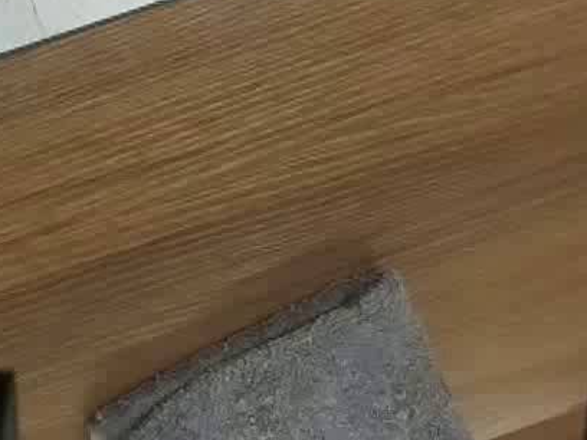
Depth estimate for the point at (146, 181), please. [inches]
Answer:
20.3in
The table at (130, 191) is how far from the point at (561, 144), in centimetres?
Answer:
22.9cm
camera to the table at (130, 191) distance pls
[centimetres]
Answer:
51.5cm
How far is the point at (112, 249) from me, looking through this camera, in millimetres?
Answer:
521mm
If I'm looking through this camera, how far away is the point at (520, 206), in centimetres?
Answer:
58.6cm
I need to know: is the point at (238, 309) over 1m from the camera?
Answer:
no
